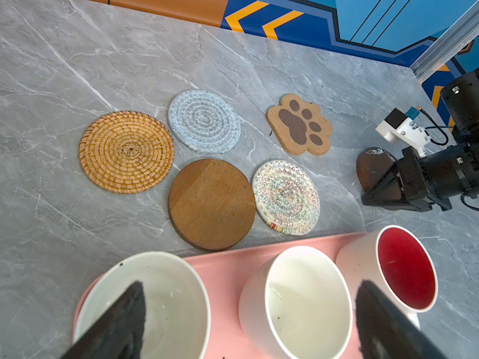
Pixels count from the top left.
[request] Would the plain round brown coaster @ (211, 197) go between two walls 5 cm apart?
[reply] no
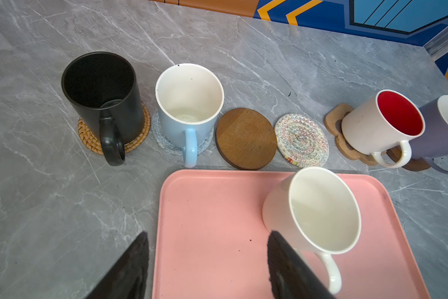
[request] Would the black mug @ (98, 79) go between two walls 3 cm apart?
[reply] no
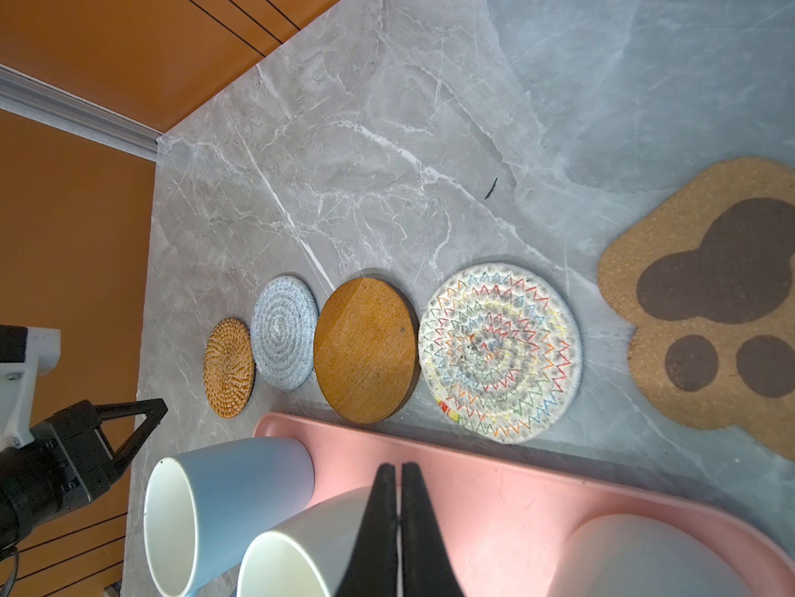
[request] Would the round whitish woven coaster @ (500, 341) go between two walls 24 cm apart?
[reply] yes
